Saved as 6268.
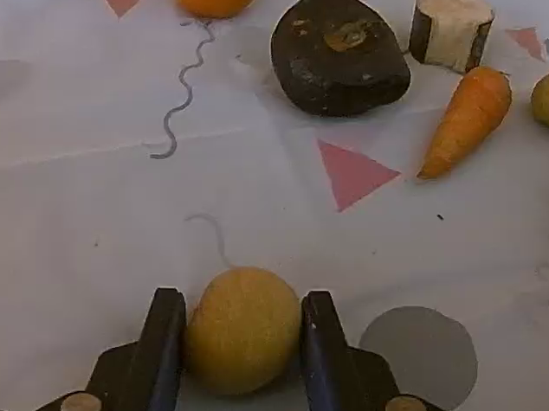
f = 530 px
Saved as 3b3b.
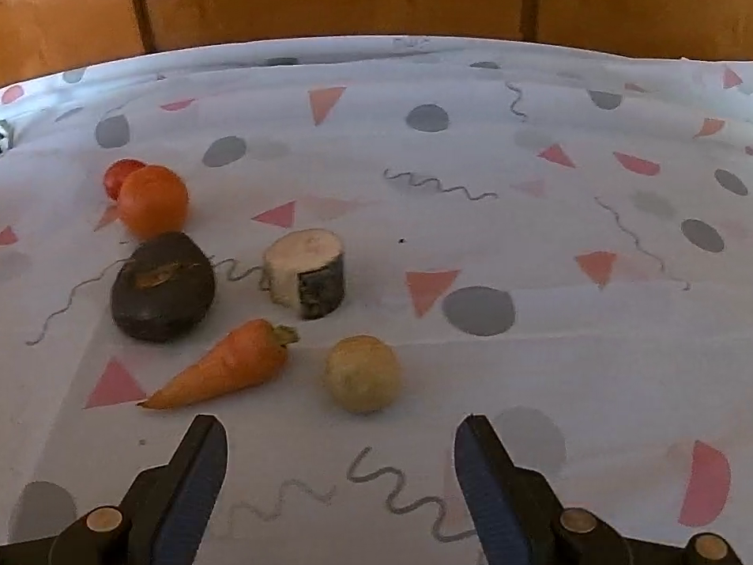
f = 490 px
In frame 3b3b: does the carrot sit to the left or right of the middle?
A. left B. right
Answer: A.
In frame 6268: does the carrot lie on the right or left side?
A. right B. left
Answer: A.
